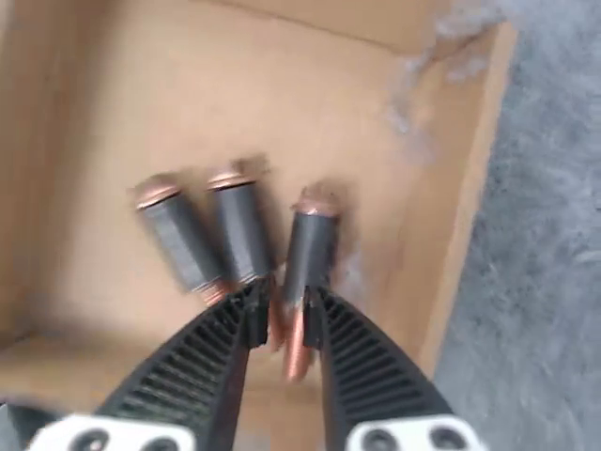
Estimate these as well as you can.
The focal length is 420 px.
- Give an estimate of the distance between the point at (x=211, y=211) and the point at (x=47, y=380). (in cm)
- Approximately 8.6 cm
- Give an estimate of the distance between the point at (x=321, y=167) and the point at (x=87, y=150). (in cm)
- Approximately 10.1 cm
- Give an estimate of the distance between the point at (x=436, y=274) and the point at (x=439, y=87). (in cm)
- Approximately 8.4 cm
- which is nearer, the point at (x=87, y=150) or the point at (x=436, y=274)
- The point at (x=436, y=274)
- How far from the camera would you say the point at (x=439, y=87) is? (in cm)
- Approximately 18.4 cm
